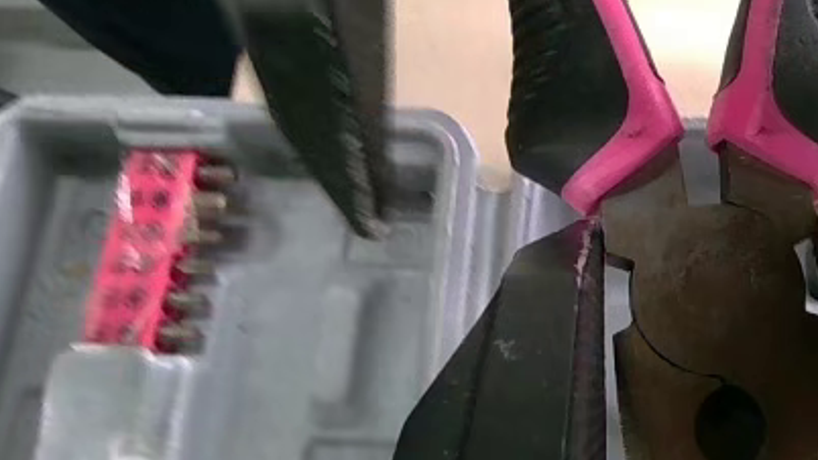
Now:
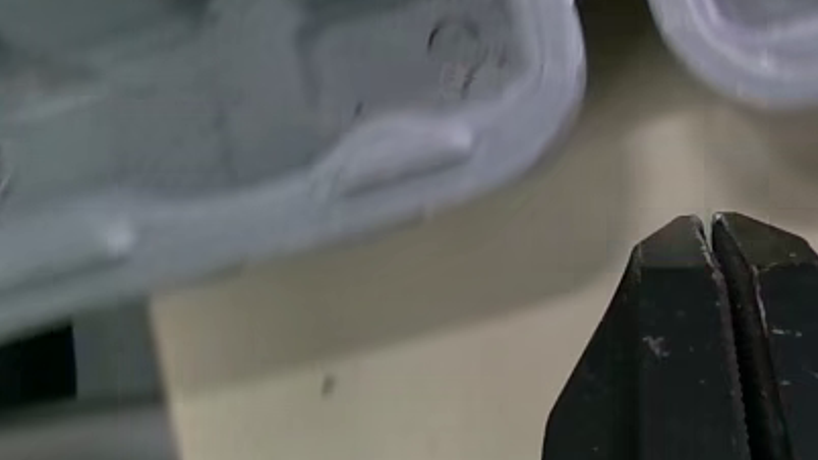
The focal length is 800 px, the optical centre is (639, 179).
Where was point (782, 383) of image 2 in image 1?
on the gripper
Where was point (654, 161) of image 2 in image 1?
out of view
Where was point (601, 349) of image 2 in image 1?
on the gripper
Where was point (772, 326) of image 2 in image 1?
on the gripper
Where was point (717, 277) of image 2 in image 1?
on the gripper
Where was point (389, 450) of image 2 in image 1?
out of view
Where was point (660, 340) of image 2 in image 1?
on the gripper
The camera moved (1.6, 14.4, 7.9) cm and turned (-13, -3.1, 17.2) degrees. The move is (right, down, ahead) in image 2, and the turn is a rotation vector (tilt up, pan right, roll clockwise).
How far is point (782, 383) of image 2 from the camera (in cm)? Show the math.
In image 1: it moves with the camera, so can't triangulate
Depth by eye: about 6.4 cm
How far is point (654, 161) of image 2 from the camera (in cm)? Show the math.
In image 1: out of view, so can't triangulate
Depth by eye: about 10.2 cm
